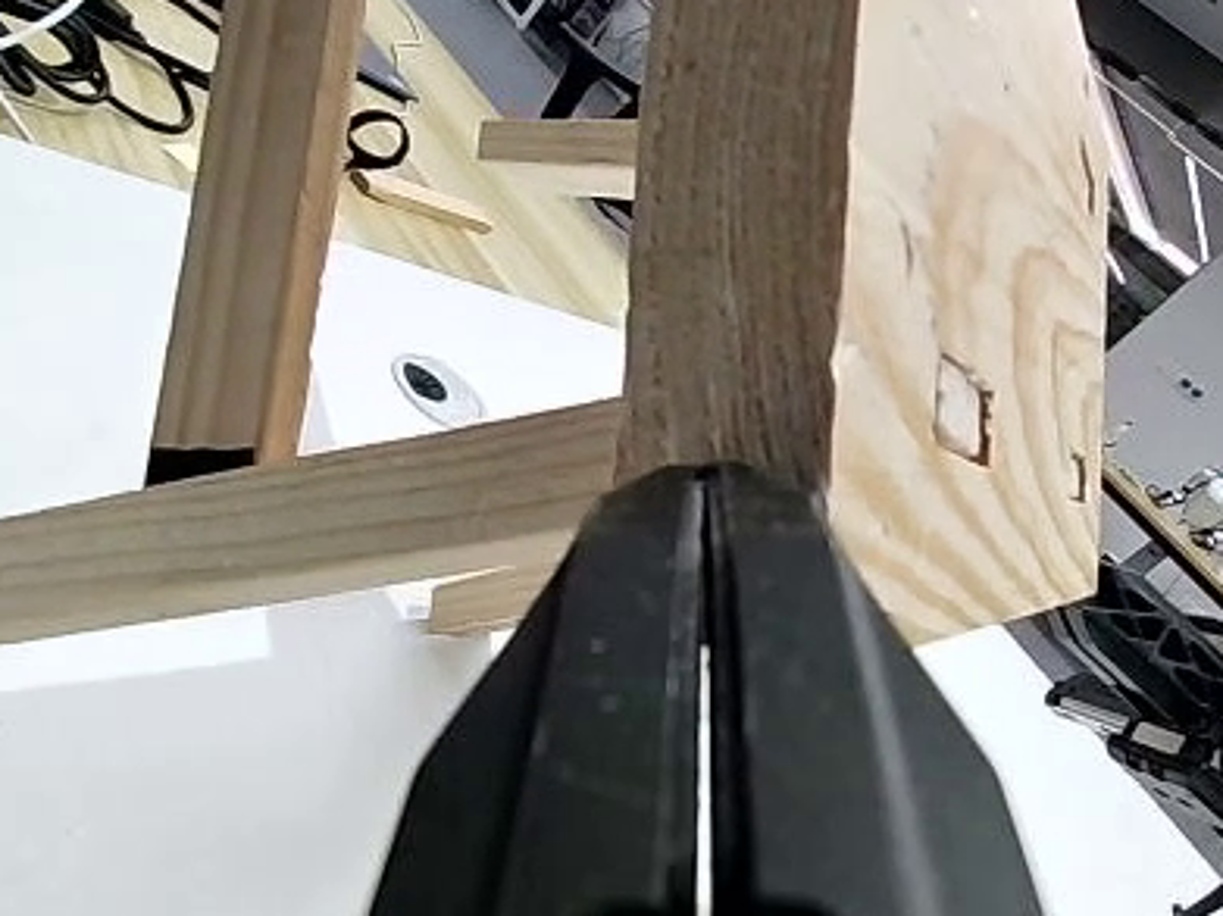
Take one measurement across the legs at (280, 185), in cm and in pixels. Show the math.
True span ≈ 2.5 cm
Opposite edges: (199, 172), (335, 194)
Apparent span = sqrt((335 - 199)^2 + (194 - 172)^2) = 138 px
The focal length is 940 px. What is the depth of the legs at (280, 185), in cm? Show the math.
Distance = focal length * true span / apparent span = 940 * 2.5 / 138 = 17.0 cm
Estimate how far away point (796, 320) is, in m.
0.10
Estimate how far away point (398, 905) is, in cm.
5.5
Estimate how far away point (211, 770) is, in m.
0.26
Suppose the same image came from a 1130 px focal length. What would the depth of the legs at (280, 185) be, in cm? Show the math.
Distance = focal length * true span / apparent span = 1130 * 2.5 / 138 = 20.5 cm
